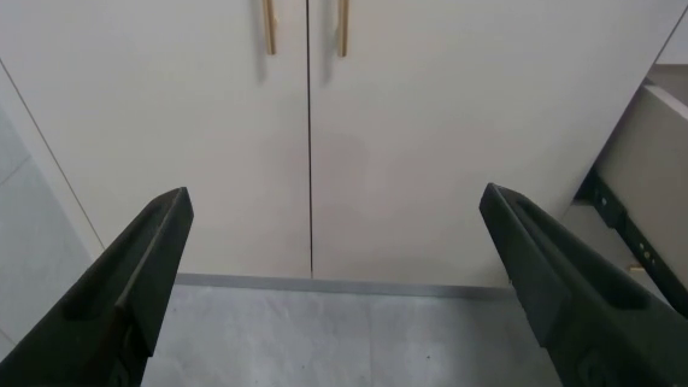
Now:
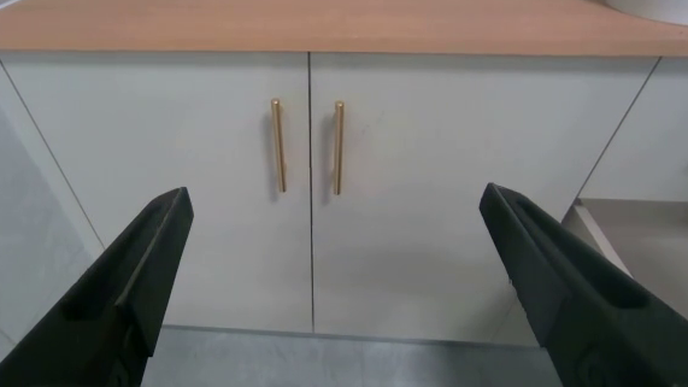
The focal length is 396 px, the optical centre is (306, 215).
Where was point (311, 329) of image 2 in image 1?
[309, 275]
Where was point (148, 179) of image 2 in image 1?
[102, 49]
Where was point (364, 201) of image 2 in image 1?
[376, 78]
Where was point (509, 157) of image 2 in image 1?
out of view
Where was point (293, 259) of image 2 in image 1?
[287, 172]
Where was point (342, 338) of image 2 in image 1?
[346, 292]
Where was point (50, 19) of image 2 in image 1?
out of view
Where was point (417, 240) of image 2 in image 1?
[441, 139]
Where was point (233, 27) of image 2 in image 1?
out of view
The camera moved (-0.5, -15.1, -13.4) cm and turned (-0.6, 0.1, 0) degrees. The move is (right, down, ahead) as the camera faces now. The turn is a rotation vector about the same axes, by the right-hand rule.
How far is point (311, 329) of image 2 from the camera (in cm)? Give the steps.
Match in image 1: (309, 275)
Lens distortion: small
Without the rotation = (309, 275) rotated by (0.6, -0.1, 0) degrees = (308, 271)
Disparity in y = 271 - 329 = -58 px
Pixels from centre = 271 - 215 = 56 px
Depth = (focal length × move down - pixels from centre × move ahead) / disparity = (396 × (-15.1) - 56 × (-13.4)) / (-58) = (-5979.6 - (-750.4)) / (-58) = -5229.2 / (-58) = 90.2 cm
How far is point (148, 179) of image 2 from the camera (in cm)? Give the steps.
Match in image 1: (102, 49)
Lens distortion: small
Without the rotation = (102, 49) rotated by (0.6, -0.1, 0) degrees = (100, 44)
Disparity in y = 44 - 179 = -135 px
Pixels from centre = 44 - 215 = -171 px
Depth = (focal length × move down - pixels from centre × move ahead) / disparity = (396 × (-15.1) - (-171) × (-13.4)) / (-135) = (-5979.6 - 2291.4) / (-135) = -8271 / (-135) = 61.3 cm
